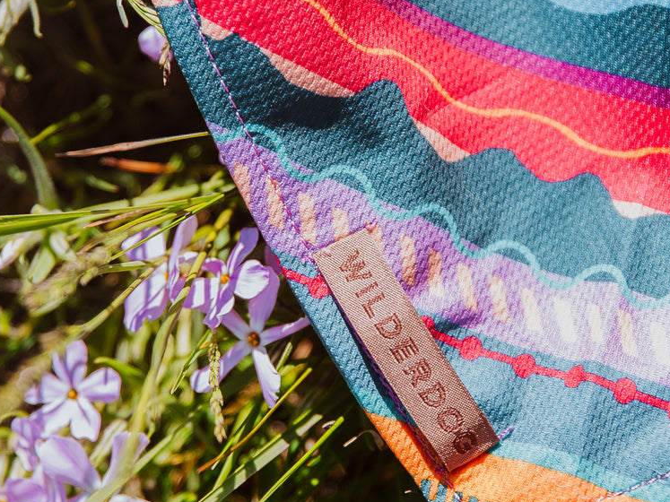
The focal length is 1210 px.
* **the brown tag at (404,350) length:** 4.6 centimeters.
* **the brown tag at (404,350) width, estimated:** 1.1 centimeters.
* **the brown tag at (404,350) camera depth:** 21.8 centimeters.
